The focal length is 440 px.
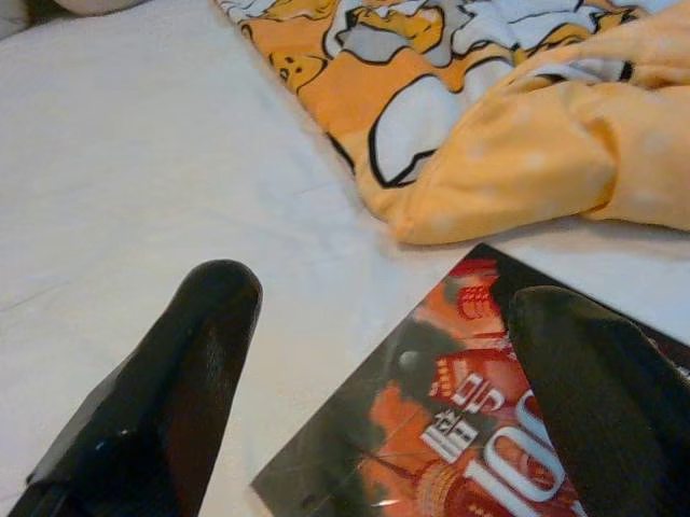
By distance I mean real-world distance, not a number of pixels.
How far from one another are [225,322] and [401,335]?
126 millimetres

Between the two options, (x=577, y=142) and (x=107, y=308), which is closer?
(x=577, y=142)

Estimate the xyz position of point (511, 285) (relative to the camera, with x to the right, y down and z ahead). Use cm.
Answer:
(7.6, 1.3, 20.0)

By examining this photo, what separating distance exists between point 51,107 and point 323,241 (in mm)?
383

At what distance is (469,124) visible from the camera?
0.23 meters

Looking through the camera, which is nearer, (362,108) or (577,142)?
(577,142)

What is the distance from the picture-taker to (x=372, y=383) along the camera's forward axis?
0.600 ft

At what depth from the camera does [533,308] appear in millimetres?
95

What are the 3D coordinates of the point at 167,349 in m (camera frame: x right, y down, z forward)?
(-0.027, 0.014, 0.067)

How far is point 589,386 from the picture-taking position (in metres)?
0.07

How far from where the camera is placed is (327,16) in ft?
1.57

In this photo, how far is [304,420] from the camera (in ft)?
0.59

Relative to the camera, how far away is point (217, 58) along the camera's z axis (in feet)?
1.57

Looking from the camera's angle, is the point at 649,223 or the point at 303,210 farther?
the point at 303,210

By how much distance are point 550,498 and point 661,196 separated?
0.14m

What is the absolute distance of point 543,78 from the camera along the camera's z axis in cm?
22.7

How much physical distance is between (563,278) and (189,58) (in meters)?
0.47

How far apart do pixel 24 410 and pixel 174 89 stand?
1.108 feet

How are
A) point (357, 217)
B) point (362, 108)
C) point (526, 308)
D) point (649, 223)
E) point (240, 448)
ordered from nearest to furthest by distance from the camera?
point (526, 308) < point (240, 448) < point (649, 223) < point (357, 217) < point (362, 108)

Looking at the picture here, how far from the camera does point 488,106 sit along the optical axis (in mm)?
228

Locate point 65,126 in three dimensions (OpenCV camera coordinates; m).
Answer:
(-0.265, -0.124, 0.411)

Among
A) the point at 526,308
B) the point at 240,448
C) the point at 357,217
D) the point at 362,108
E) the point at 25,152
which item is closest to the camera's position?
the point at 526,308

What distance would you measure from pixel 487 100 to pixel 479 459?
176 millimetres
